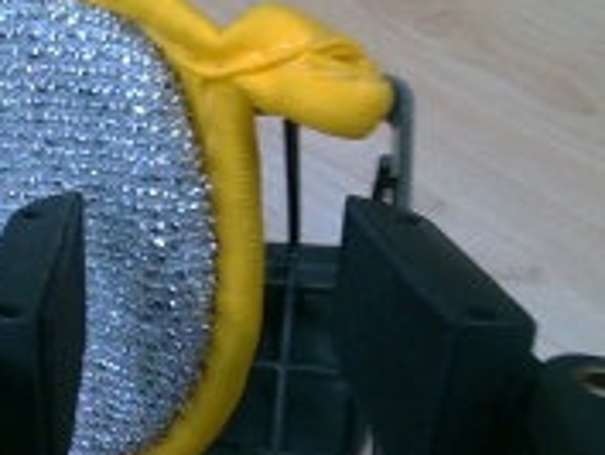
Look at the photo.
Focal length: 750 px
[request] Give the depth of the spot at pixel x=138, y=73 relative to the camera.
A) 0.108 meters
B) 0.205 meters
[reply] A
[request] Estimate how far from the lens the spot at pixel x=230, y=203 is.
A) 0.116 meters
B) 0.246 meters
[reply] A
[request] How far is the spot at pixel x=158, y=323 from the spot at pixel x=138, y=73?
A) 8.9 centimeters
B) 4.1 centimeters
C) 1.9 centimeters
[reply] B
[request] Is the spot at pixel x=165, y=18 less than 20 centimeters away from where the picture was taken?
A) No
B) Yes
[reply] B
